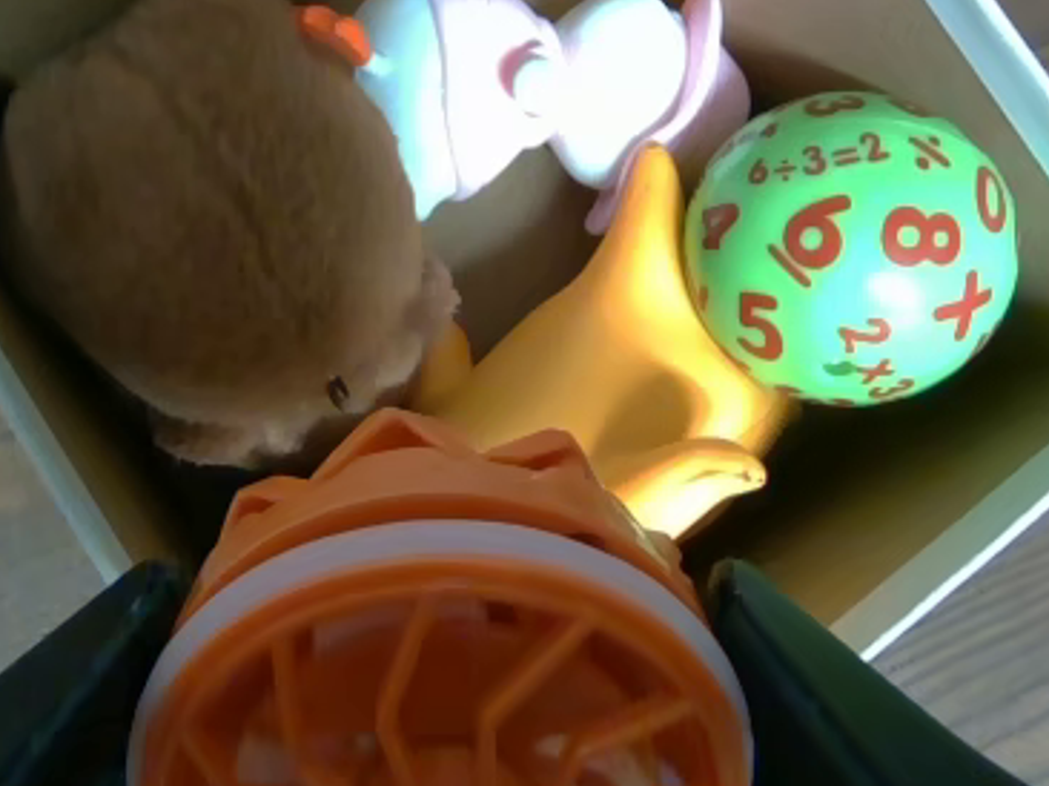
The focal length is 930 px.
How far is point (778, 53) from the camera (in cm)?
22.4
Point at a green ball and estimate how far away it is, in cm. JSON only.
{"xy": [852, 228], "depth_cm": 17.0}
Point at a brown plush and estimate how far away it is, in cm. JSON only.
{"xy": [202, 202], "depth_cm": 16.9}
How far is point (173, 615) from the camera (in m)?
0.092
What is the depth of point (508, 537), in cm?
7.3
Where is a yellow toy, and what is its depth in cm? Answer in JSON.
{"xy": [609, 368], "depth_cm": 20.0}
